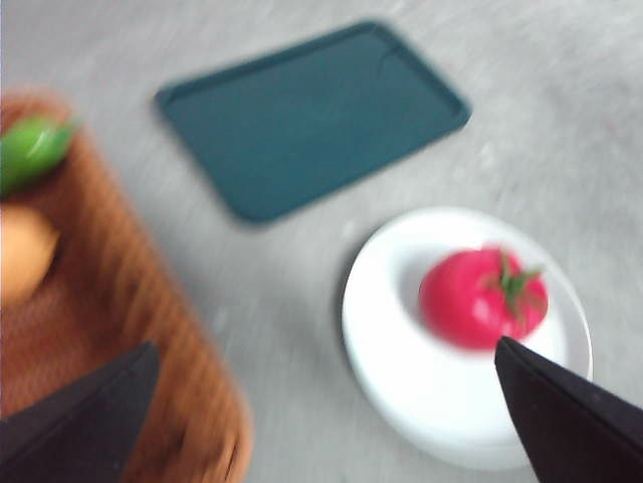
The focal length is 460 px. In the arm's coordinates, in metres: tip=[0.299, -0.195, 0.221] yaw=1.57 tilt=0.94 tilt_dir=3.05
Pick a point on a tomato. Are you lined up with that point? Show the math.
Tomato: at (481, 298)
Going straight down, the gripper lands at: (292, 460)
Error right in the image ≈ 0.111 m
Error up in the image ≈ 0.084 m
Image right, in the arm's axes = (cos(yaw), sin(yaw)) = (cos(1.57), sin(1.57)) = (0.001, 1.000)
Image up, in the arm's axes = (-sin(yaw), cos(yaw)) = (-1.000, 0.001)
Move = error right × image right + error up × image up = 0.111 × (0.001, 1.000) + 0.084 × (-1.000, 0.001) = (-0.084, 0.111) m
Goal = tip + move = (0.299, -0.195) + (-0.084, 0.111) = (0.215, -0.084) m
Distance to move = √((-0.084)² + 0.111²) = 0.139 m
Lined up (within 0.02 m)? 0.139 ≥ 0.02, so no
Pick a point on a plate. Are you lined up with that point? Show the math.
Plate: at (382, 333)
Going straight down, the gripper lands at: (292, 460)
Error right in the image ≈ 0.062 m
Error up in the image ≈ 0.083 m
Image right, in the arm's axes = (cos(yaw), sin(yaw)) = (cos(1.57), sin(1.57)) = (0.001, 1.000)
Image up, in the arm's axes = (-sin(yaw), cos(yaw)) = (-1.000, 0.001)
Move = error right × image right + error up × image up = 0.062 × (0.001, 1.000) + 0.083 × (-1.000, 0.001) = (-0.083, 0.062) m
Goal = tip + move = (0.299, -0.195) + (-0.083, 0.062) = (0.216, -0.133) m
Distance to move = √((-0.083)² + 0.062²) = 0.104 m
Lined up (within 0.02 m)? 0.104 ≥ 0.02, so no
